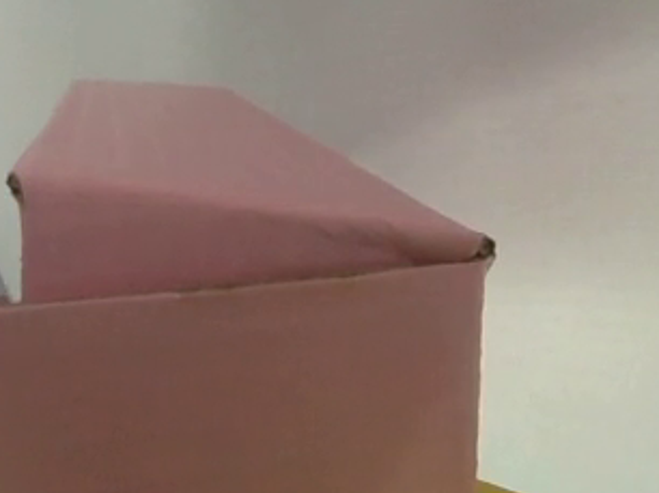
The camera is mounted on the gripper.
**For this image, is the camera closer to the spot at pixel (638, 479) or not, when compared with the spot at pixel (16, 108)? Yes or no?**
yes

**How do the spot at pixel (599, 132) and the spot at pixel (160, 240) compare, which is closer to the camera?**
spot at pixel (160, 240)

**Tell me if the spot at pixel (371, 306) is beyond 50 millimeters from the camera. Yes or no?**
yes

